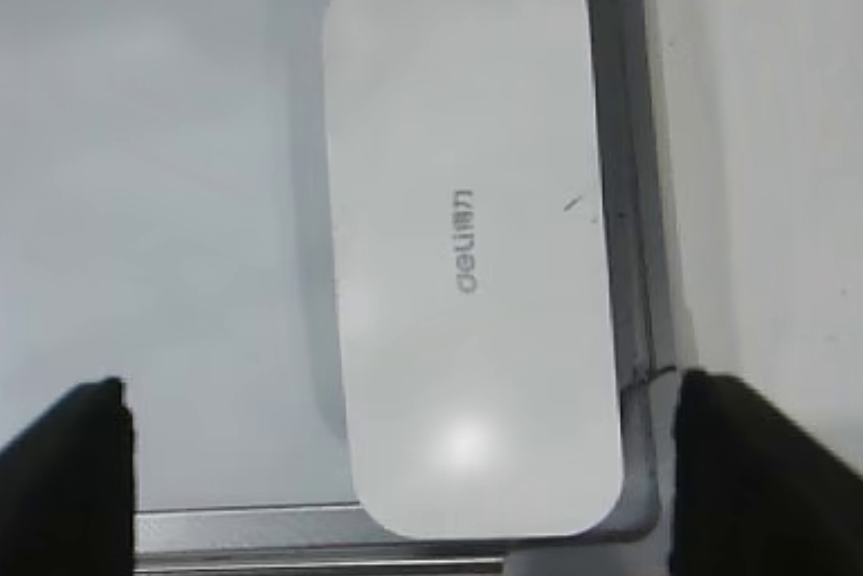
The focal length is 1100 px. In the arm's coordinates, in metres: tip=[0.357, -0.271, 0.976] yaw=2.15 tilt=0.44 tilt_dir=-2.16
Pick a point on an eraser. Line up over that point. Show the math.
Eraser: pixel (470, 280)
Where the gripper would land: (489, 317)
Offset right in the picture ≈ -0.004 m
Offset up in the picture ≈ 0.009 m
Picture right, in the arm's axes = (cos(yaw), sin(yaw)) = (cos(2.15), sin(2.15)) = (-0.547, 0.837)
Picture up, in the arm's axes = (-sin(yaw), cos(yaw)) = (-0.837, -0.547)
Move = offset right × picture right + offset up × picture up = -0.004 × (-0.547, 0.837) + 0.009 × (-0.837, -0.547) = (-0.005, -0.008) m
New position = tip + move = (0.357, -0.271) + (-0.005, -0.008) = (0.352, -0.279) m
Distance to move = √((-0.005)² + (-0.008)²) = 0.009 m
Lined up already (within 0.02 m)? 0.009 < 0.02, so yes
